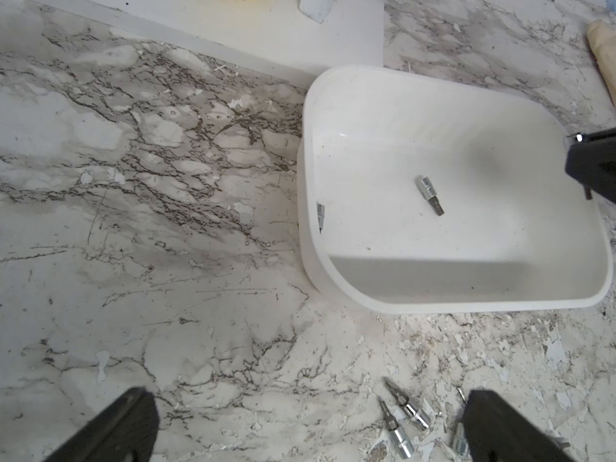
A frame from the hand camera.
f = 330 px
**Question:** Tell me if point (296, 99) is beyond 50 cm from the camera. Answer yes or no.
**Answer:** No.

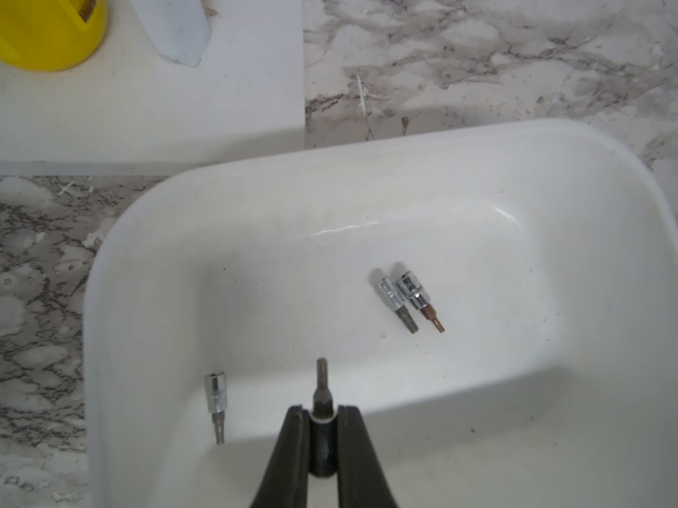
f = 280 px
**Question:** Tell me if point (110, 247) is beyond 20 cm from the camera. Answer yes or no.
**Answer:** No.

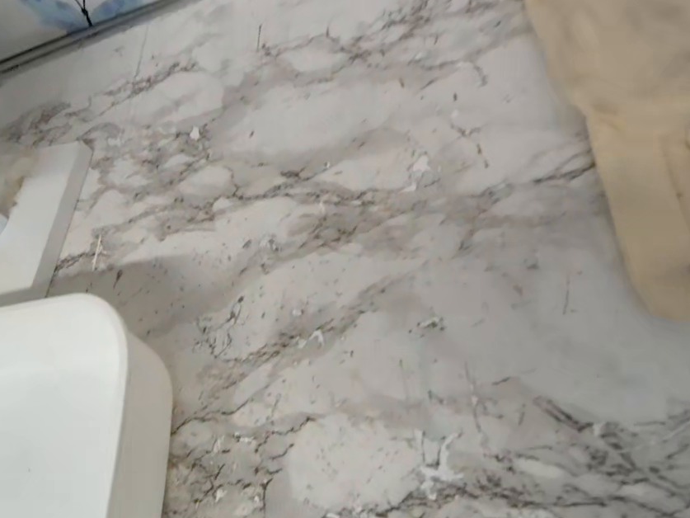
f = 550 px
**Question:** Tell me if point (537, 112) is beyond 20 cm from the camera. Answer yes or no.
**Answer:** Yes.

